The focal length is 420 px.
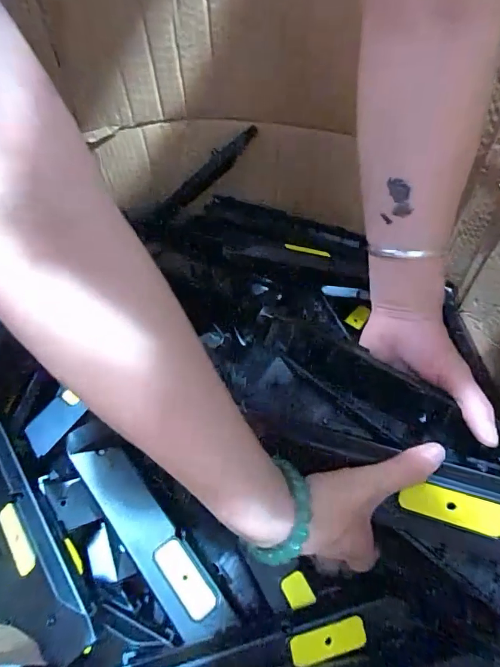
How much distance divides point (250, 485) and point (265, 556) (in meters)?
0.050

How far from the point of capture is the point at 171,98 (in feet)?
1.658

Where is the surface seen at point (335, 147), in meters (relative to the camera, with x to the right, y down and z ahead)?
(0.117, -0.254, 0.573)

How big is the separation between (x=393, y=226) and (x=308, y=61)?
0.271 m

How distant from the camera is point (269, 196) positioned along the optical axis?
0.595 m

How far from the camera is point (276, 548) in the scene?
238mm

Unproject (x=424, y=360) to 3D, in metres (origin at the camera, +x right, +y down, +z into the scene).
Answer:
(0.129, 0.020, 0.309)

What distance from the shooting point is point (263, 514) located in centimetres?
22.3

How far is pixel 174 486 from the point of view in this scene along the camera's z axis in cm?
40.0

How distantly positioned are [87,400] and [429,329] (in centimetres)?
23.8

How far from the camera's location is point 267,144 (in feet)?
1.879

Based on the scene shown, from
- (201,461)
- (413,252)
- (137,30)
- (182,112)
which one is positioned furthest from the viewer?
(182,112)

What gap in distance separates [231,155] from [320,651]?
52.5 centimetres

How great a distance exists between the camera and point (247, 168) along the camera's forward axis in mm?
583

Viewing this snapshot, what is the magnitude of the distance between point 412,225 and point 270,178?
33.4 centimetres

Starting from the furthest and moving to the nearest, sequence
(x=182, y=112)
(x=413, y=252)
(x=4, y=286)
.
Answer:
(x=182, y=112) > (x=413, y=252) > (x=4, y=286)

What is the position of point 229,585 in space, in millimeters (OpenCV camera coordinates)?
(-17, 215, 357)

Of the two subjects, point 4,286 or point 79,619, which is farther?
point 79,619

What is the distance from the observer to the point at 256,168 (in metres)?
0.584

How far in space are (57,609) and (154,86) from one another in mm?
539

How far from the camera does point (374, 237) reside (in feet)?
1.050

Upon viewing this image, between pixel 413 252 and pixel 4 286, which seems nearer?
pixel 4 286
